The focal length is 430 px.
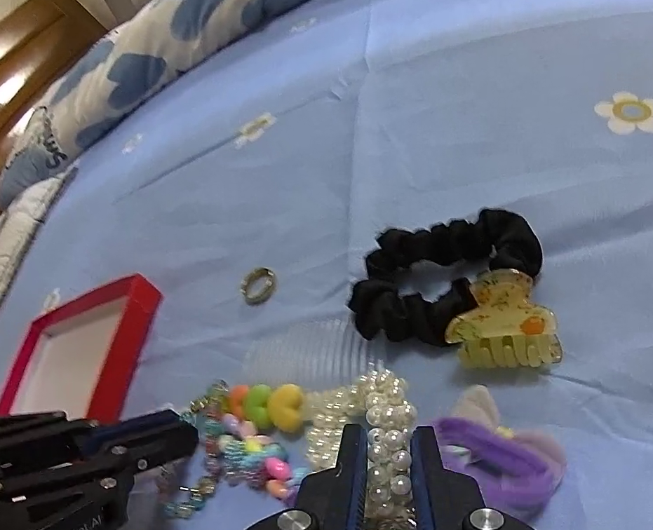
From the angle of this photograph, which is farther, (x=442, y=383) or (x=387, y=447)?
(x=442, y=383)

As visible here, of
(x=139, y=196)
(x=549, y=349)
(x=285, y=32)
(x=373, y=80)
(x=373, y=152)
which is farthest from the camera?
(x=285, y=32)

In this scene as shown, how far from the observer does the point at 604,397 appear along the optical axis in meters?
0.128

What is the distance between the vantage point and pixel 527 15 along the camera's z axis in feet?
1.115

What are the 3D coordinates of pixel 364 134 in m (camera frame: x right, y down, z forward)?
(0.026, -0.099, 0.315)

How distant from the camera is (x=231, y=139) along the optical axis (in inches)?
17.19

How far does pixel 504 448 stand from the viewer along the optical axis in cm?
12.1

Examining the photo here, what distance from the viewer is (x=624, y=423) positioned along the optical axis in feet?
0.387

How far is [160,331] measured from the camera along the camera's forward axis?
0.966ft

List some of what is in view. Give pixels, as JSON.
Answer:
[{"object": "pearl bracelet", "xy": [386, 449]}, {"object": "purple hair tie", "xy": [498, 456]}, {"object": "black scrunchie", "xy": [438, 284]}]

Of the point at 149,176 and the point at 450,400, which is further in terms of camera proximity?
the point at 149,176

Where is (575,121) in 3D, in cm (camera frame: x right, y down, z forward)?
(14.8, -9.4, 22.5)

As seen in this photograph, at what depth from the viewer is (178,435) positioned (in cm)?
19.4

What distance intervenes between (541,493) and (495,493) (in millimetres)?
15

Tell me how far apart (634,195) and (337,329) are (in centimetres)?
16.7

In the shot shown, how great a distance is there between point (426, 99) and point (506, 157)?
104mm

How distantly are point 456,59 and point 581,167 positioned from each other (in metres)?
0.180

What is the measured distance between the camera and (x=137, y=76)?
77.7 centimetres
